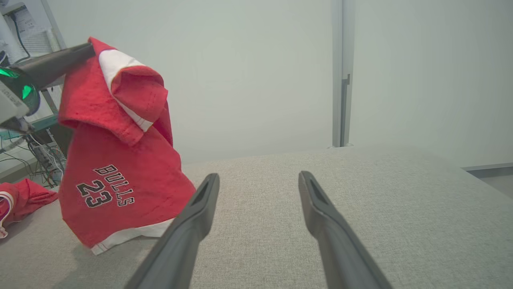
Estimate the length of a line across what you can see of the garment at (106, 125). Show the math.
Physical span ≈ 22.7 cm
Opposite edges: (87, 59), (138, 236)
Span in pixels = sqrt((138 - 87)^2 + (236 - 59)^2) = 184 px
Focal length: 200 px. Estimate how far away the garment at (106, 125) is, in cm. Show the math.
Depth = focal length * physical span / span in pixels = 200 * 22.7 / 184 = 24.7 cm
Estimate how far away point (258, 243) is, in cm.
25.2
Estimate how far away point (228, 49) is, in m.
0.656
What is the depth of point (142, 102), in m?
0.213
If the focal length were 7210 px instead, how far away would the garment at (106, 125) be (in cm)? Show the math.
Depth = focal length * physical span / span in pixels = 7210 * 22.7 / 184 = 889.5 cm
